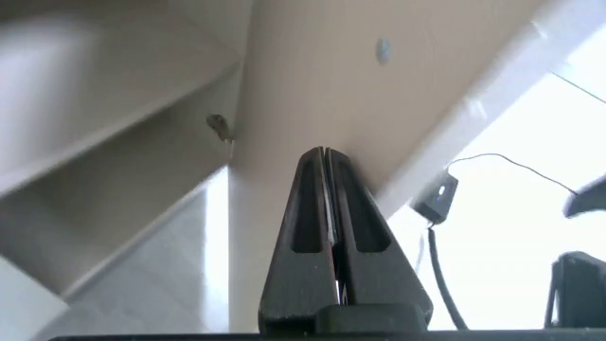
Is the spot at pixel [35, 163] in front of the spot at pixel [176, 294], as seen from the camera? yes
How far away from the viewer does the spot at pixel [165, 147] sit, in cm? 67.8 cm
The spot at pixel [87, 271] or the spot at pixel [201, 141], farther from camera? the spot at pixel [201, 141]
What's the distance to the spot at pixel [169, 324] from the camera position, in cm? 61.7 cm
What is the depth value of the spot at pixel [203, 180], in cm? 67.2 cm
How much distance lies between the spot at pixel [87, 271] and the spot at pixel [169, 324], point to point, in cm? 19.8 cm
